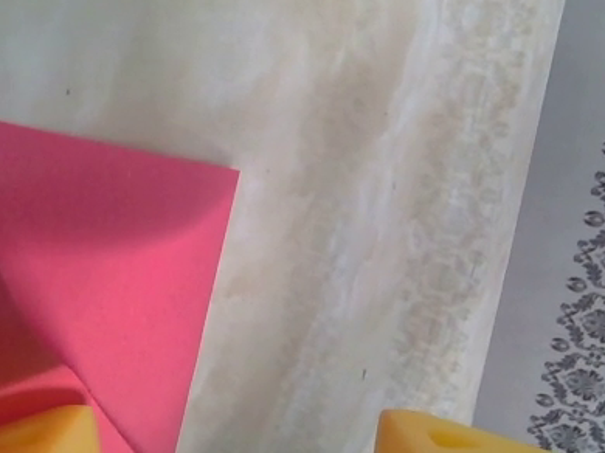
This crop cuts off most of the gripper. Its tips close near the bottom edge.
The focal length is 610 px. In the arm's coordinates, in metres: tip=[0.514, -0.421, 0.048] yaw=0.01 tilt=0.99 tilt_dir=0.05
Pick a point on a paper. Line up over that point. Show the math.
Paper: at (56, 270)
Where the gripper would land: (124, 380)
Gap right in the picture ≈ -0.011 m
Gap up in the picture ≈ 0.026 m
Picture right, in the arm's axes = (cos(yaw), sin(yaw)) = (cos(0.01), sin(0.01)) = (1.000, 0.010)
Picture up, in the arm's axes = (-sin(yaw), cos(yaw)) = (-0.010, 1.000)
Move = gap right × picture right + gap up × picture up = -0.011 × (1.000, 0.010) + 0.026 × (-0.010, 1.000) = (-0.011, 0.026) m
Target = tip + move = (0.514, -0.421) + (-0.011, 0.026) = (0.503, -0.395) m
Distance to move = √((-0.011)² + 0.026²) = 0.028 m
Already lined up (within 0.02 m)? 0.028 ≥ 0.02, so no
